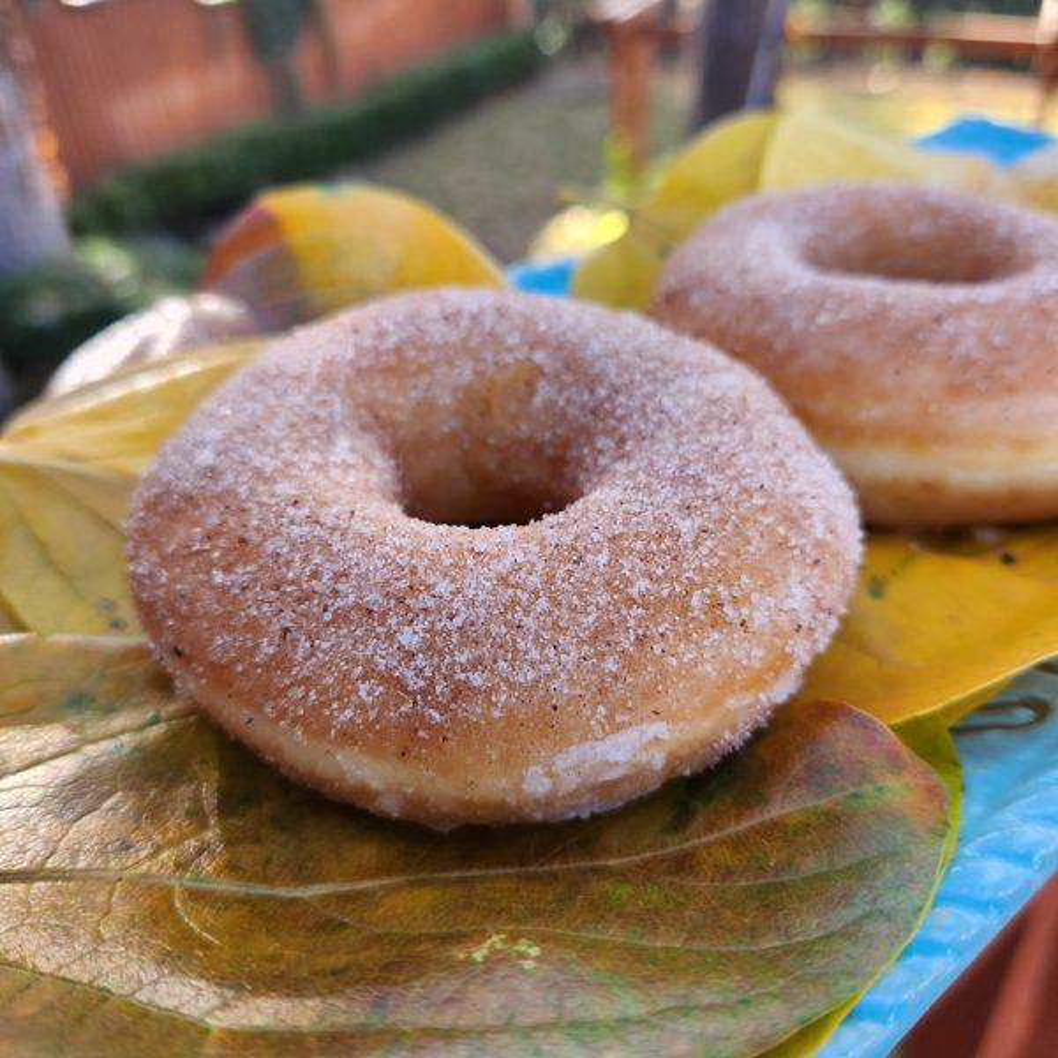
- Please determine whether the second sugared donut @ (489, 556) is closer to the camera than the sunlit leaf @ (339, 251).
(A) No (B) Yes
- (B)
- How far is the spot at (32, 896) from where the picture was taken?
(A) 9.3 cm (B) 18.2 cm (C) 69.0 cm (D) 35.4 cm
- (B)
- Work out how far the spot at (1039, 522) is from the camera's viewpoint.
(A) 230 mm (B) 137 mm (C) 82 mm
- (A)
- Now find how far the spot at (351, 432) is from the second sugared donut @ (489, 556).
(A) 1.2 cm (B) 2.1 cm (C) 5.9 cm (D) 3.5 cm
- (D)
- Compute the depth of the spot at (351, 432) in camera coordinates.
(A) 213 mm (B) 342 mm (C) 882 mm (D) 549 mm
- (A)
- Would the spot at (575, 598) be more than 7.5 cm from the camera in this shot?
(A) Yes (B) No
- (A)
